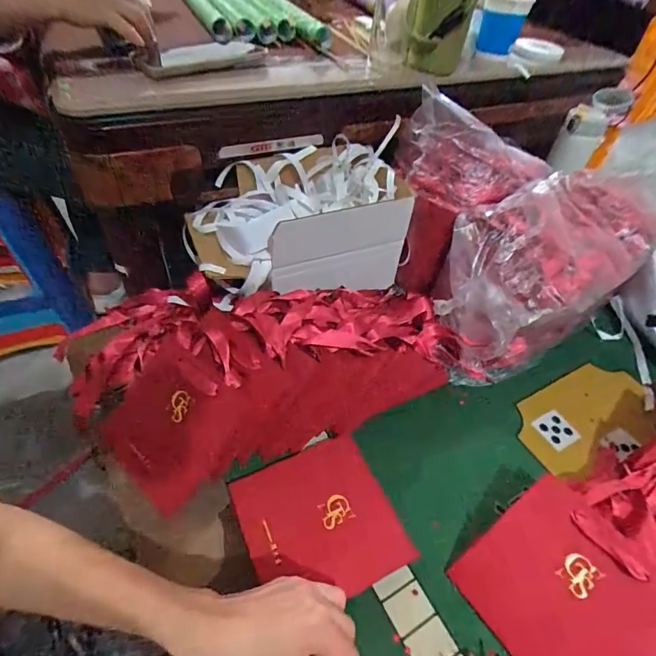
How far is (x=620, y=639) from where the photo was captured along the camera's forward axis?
1.077 ft

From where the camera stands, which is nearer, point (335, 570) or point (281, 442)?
point (335, 570)

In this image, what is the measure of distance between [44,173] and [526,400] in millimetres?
910

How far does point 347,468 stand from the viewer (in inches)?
17.03

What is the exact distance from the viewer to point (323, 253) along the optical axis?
515 millimetres

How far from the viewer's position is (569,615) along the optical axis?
0.35m

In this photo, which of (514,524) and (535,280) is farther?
(535,280)

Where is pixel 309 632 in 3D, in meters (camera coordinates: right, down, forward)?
(-0.013, 0.209, 0.283)

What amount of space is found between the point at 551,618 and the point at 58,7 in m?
0.95

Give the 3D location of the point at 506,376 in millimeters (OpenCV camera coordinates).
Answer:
(236, 64, 546)

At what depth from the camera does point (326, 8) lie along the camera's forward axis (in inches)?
31.94

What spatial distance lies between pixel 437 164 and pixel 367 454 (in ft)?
1.28

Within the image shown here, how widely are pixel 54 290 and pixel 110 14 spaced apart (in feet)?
2.35

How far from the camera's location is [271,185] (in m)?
0.57

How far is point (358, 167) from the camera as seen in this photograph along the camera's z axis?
0.57 m

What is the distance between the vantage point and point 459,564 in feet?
1.27

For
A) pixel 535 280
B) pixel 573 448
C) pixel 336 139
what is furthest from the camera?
pixel 336 139

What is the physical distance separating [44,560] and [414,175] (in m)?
0.56

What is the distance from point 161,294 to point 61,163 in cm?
38.8

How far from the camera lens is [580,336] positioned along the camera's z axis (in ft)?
1.95

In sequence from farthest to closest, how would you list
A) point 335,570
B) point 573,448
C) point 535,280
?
point 573,448
point 535,280
point 335,570

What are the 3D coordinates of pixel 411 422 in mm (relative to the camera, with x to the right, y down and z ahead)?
(108, 121, 530)

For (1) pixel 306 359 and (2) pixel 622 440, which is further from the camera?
(2) pixel 622 440
